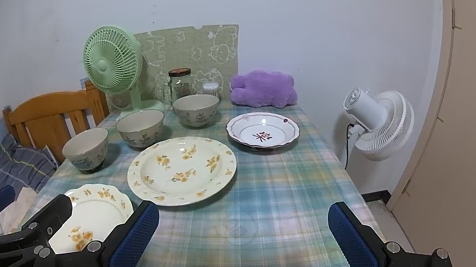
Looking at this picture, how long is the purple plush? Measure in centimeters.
22.0 centimetres end to end.
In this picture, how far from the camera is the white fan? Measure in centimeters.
The white fan sits about 60.4 centimetres away.
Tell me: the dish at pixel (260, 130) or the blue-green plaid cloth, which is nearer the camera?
The blue-green plaid cloth is closest.
